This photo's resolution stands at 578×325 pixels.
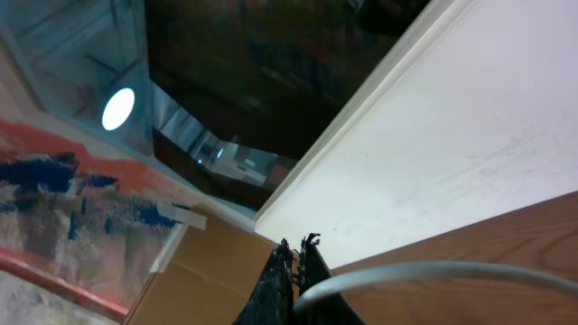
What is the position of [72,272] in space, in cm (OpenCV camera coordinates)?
(-68.4, 35.6, 92.9)

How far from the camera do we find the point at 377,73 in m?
0.481

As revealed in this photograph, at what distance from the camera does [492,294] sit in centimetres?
51.6

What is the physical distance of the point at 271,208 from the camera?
982 mm

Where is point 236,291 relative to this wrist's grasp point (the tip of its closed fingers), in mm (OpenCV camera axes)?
(-182, 437, 965)

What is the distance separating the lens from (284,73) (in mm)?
1655

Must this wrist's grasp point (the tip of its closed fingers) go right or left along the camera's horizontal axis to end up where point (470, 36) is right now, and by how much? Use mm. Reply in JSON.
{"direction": "right", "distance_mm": 228}

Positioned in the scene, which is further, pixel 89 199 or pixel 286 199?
pixel 89 199

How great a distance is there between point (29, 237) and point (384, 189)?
1097 millimetres

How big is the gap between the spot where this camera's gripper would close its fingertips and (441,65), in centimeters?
40.5

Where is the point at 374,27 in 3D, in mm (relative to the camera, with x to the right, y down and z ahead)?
(466, -708, 1543)

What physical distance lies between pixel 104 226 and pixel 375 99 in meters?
1.002

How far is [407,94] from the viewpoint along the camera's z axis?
0.449m

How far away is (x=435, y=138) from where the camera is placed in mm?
493

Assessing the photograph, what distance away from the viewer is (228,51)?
1609mm

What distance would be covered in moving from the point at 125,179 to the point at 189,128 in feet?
1.468

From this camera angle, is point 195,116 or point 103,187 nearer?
point 195,116

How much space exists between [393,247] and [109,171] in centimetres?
103.7

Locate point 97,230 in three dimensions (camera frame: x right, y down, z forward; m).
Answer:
(-0.651, 0.240, 1.004)

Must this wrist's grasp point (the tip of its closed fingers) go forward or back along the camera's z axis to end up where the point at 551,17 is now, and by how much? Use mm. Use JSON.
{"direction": "forward", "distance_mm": 223}

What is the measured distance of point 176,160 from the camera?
41.58 inches

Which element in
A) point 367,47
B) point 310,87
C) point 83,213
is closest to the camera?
point 83,213

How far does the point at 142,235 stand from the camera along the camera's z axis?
3.415ft

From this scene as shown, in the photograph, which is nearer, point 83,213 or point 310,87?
point 83,213

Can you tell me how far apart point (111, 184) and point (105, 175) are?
0.147 ft

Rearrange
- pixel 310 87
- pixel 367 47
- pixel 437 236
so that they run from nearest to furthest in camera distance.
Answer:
pixel 437 236 < pixel 310 87 < pixel 367 47

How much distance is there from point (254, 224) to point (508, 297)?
0.853 metres
